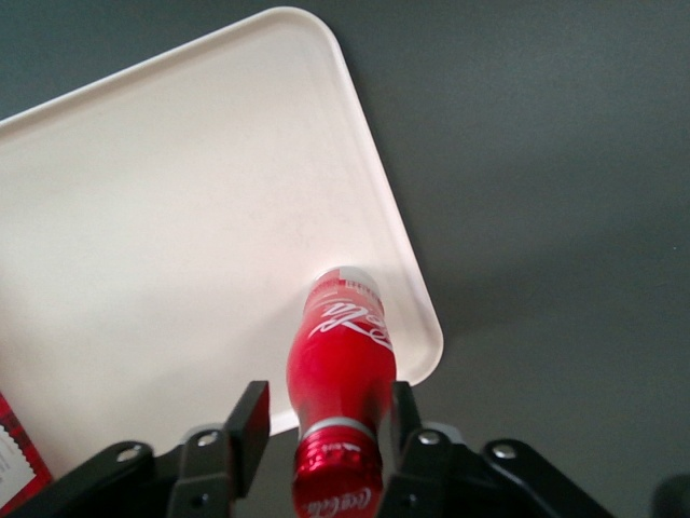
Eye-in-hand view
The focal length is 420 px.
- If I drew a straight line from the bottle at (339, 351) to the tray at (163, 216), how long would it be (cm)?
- Approx. 17.4 cm
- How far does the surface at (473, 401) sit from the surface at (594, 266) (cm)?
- Approx. 13.1 cm
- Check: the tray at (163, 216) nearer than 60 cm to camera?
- Yes
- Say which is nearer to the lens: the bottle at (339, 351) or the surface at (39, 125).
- The bottle at (339, 351)
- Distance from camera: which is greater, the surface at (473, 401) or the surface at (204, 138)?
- The surface at (473, 401)
